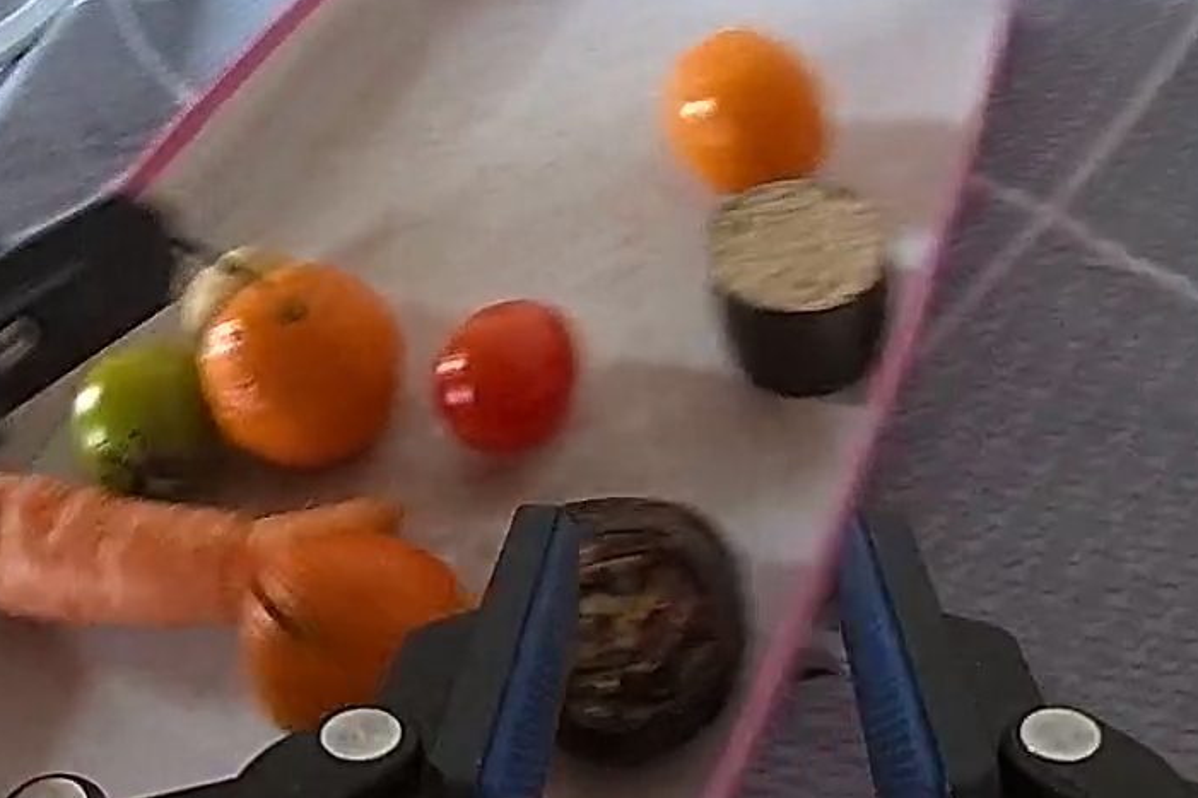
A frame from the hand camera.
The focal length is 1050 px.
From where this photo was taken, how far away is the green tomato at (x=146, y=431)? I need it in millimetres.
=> around 187 millimetres
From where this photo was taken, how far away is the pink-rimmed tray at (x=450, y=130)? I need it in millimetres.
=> around 276 millimetres
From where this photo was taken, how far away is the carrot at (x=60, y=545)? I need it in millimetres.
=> around 168 millimetres
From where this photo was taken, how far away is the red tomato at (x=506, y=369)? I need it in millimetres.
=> around 189 millimetres
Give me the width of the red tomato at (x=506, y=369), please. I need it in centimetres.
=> around 2.6 centimetres
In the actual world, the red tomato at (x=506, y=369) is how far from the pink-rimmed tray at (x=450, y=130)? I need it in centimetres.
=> around 10.8 centimetres
